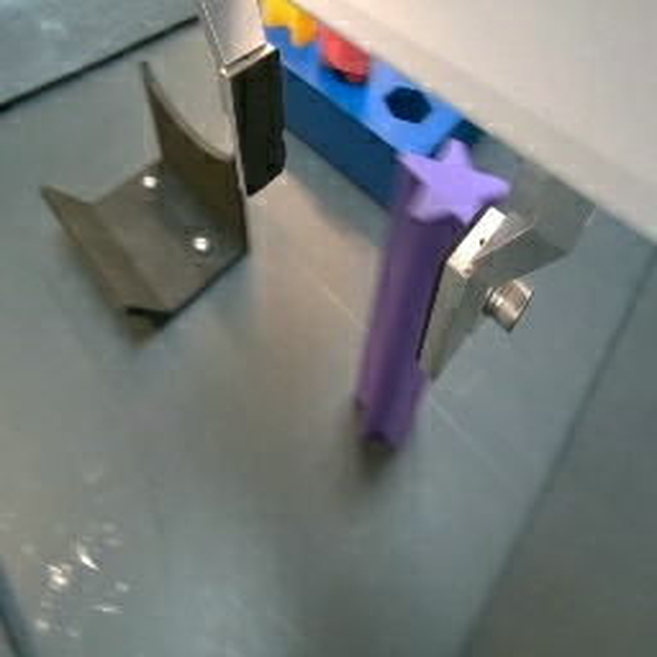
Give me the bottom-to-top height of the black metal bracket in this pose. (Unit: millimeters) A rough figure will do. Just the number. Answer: 59
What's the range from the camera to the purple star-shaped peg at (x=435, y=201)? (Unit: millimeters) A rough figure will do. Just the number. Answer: 152
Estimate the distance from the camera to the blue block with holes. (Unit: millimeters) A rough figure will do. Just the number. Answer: 341
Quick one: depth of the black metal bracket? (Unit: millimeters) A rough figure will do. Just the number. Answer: 333
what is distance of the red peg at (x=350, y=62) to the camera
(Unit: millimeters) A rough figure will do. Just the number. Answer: 347
